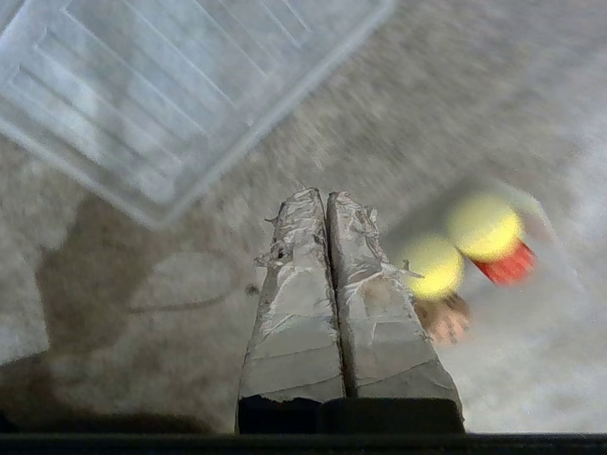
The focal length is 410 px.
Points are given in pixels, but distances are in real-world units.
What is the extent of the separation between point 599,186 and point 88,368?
24.42 inches

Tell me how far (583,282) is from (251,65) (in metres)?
0.536

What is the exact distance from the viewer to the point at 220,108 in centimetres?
33.2

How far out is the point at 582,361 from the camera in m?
0.693

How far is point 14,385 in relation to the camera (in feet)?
1.439

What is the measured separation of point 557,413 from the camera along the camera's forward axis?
0.785m

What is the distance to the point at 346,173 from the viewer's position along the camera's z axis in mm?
391

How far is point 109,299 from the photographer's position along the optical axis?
407mm

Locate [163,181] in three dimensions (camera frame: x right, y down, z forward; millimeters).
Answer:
(-123, -41, 353)

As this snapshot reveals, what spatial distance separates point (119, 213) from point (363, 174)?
0.754ft

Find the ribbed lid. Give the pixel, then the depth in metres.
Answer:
(160, 94), 0.316 metres

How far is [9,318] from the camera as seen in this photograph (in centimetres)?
39.1

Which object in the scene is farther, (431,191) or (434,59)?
(431,191)

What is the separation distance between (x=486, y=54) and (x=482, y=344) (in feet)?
1.334

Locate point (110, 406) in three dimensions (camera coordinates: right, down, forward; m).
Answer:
(-0.239, 0.220, 0.490)

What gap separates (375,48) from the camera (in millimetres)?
336

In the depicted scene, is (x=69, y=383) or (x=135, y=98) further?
(x=69, y=383)

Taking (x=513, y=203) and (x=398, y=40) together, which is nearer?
(x=398, y=40)
